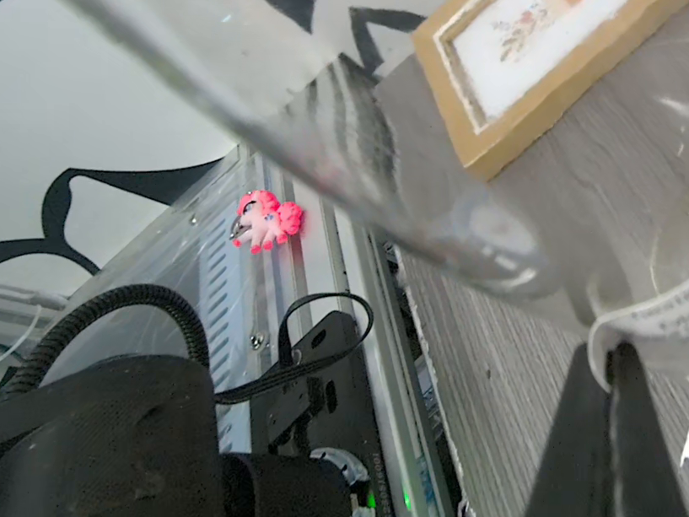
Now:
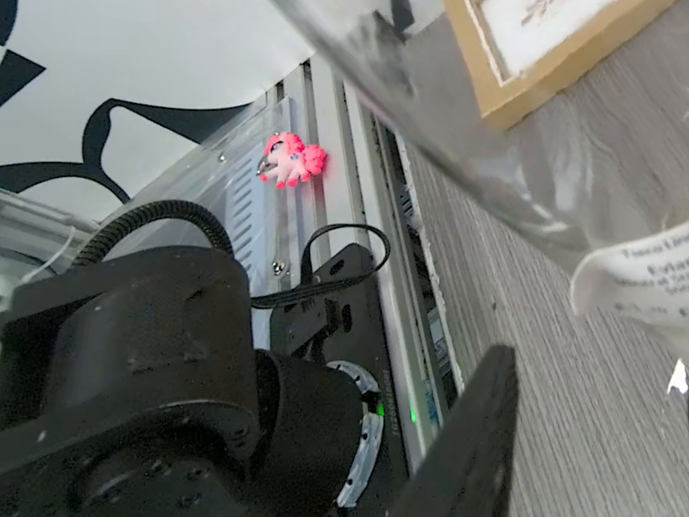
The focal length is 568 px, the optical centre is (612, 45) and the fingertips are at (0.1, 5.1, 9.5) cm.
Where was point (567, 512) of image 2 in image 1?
out of view
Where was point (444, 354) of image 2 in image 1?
[439, 426]
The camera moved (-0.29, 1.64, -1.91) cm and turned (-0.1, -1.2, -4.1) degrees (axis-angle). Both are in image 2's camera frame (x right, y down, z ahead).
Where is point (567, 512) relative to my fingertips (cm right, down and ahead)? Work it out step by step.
Same point in image 1: out of view, so can't triangulate
Depth by eye: about 22.8 cm
Right of the camera: about -1.8 cm
Down from the camera: about 17.5 cm
From the fingertips = (right, down, depth) - fingertips = (-1.8, 17.5, 22.8) - (0.1, 5.1, 9.5) = (-1.9, 12.4, 13.3) cm
Would closing now pinch that exact spot? no
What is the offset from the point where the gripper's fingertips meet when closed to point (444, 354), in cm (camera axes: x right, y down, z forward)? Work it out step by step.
Same point in image 1: (439, 426)
Lens distortion: small
With the camera's turn undone = (439, 426) rotated by (0.1, 1.2, 4.1) degrees = (426, 409)
Parallax in y = 409 - 354 = 55 px
Pixels from centre = 409 - 45 = 364 px
Depth = (focal length * move down - pixels from centre * move ahead) / parallax = (568 * 1.64 - 364 * (-1.91)) / 55 = (931.52 - (-695.24)) / 55 = 1626.76 / 55 = 29.6 cm
Right of the camera: about -8.7 cm
Down from the camera: about 15.0 cm
From the fingertips = (right, down, depth) - fingertips = (-8.7, 15.0, 29.6) - (0.1, 5.1, 9.5) = (-8.8, 9.9, 20.1) cm
Would closing now pinch that exact spot? no
